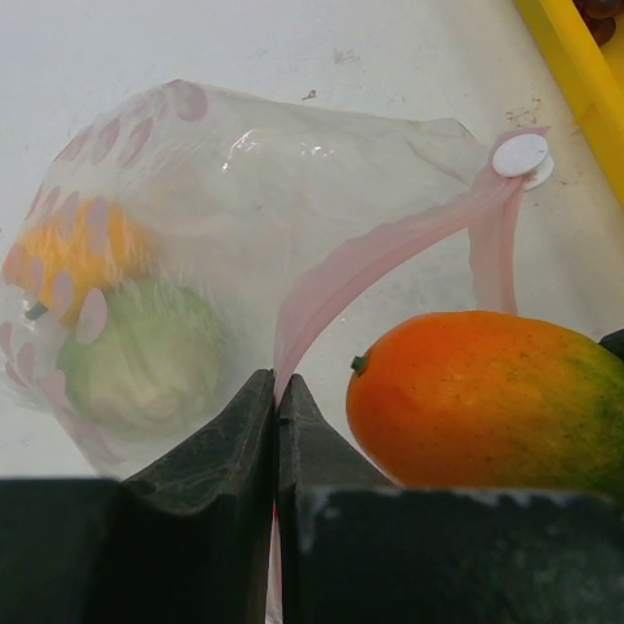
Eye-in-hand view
Which direction, left or right, should a viewer glance to move from the green-orange fruit located at (x=495, y=403) over to the green cabbage in this picture?
Left
To keep a tool well away from the green-orange fruit located at (x=495, y=403), on which side of the green cabbage should it wait, left or right in the image?
Left
